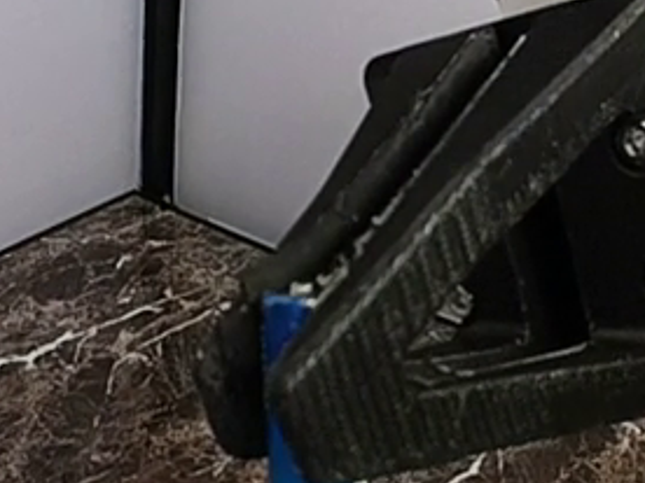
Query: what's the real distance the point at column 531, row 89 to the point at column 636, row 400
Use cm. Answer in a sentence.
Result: The point at column 531, row 89 and the point at column 636, row 400 are 4.7 cm apart.
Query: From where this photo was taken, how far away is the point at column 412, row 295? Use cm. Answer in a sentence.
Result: Looking through the camera, the point at column 412, row 295 is about 9.1 cm away.
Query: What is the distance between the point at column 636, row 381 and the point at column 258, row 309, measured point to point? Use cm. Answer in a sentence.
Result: The Euclidean distance from the point at column 636, row 381 to the point at column 258, row 309 measures 5.5 cm.
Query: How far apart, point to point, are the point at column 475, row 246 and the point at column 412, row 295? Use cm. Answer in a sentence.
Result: Measured in 3D, the distance from the point at column 475, row 246 to the point at column 412, row 295 is 1.0 cm.
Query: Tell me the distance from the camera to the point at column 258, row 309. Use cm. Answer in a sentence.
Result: The distance from the camera to the point at column 258, row 309 comes out to 9.7 cm.
